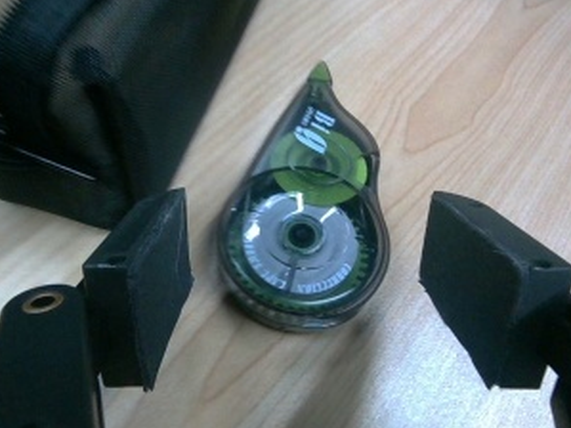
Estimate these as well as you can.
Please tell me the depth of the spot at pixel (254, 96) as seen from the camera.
0.164 m
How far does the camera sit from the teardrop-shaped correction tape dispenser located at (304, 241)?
0.118 m
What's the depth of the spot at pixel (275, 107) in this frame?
0.162 m
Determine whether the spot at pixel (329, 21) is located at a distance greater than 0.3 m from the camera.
no
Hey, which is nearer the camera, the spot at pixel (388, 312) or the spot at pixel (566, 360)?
the spot at pixel (566, 360)
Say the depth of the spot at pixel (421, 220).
0.142 m
